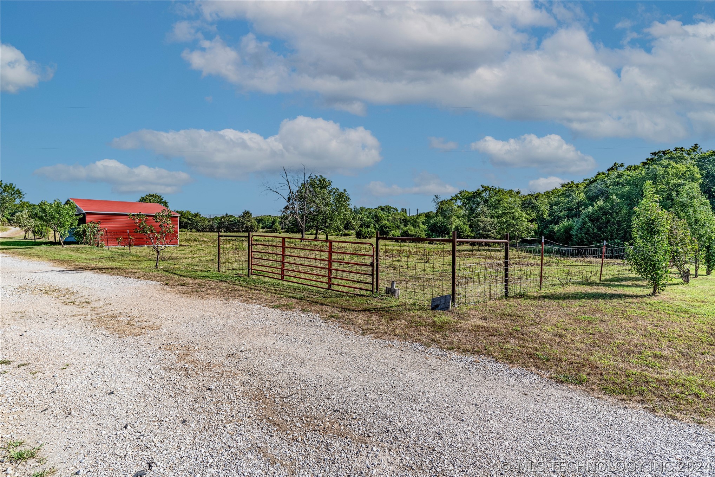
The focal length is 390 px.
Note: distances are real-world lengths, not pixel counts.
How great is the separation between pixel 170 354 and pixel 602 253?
14.6 meters

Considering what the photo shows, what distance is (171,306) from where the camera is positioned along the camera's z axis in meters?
9.24

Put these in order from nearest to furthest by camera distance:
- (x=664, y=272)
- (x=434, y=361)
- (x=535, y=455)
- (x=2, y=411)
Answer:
1. (x=535, y=455)
2. (x=2, y=411)
3. (x=434, y=361)
4. (x=664, y=272)

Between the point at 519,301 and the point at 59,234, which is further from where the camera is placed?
the point at 59,234

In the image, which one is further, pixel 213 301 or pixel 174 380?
pixel 213 301

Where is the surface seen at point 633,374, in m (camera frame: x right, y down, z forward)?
(3.60, 1.78, 5.15)

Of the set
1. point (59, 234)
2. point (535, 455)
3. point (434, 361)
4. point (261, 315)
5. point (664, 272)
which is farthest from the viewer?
point (59, 234)

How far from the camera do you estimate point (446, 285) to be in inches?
510

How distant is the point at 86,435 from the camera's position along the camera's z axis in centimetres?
379

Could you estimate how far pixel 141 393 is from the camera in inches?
182

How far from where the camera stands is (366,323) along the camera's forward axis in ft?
25.0

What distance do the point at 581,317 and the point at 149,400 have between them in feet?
25.9

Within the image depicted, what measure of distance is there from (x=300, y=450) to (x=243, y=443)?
1.78 ft

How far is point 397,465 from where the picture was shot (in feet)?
10.7

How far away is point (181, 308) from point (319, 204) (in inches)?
1548

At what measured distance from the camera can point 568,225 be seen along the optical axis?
117ft

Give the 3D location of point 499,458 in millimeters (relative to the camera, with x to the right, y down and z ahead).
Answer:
(1211, 1871, 3363)

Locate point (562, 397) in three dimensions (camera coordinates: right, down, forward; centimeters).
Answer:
(237, 183, 456)

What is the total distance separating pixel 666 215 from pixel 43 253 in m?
29.5

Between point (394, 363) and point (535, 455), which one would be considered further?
point (394, 363)

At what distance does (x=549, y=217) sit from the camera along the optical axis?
42469 mm

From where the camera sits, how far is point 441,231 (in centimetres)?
4794

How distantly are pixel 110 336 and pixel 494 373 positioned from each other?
638 centimetres
